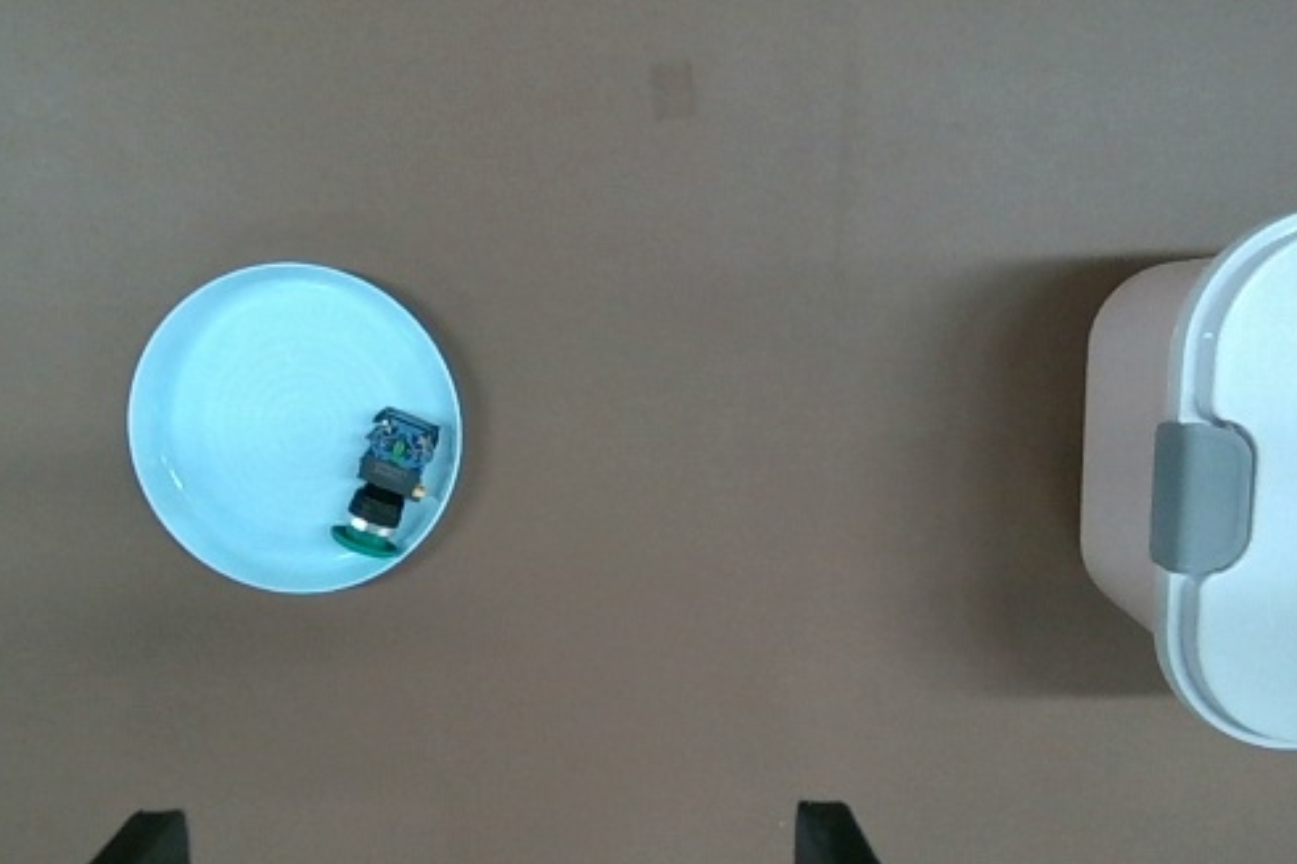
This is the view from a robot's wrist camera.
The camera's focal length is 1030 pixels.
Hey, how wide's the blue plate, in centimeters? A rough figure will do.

18 centimetres

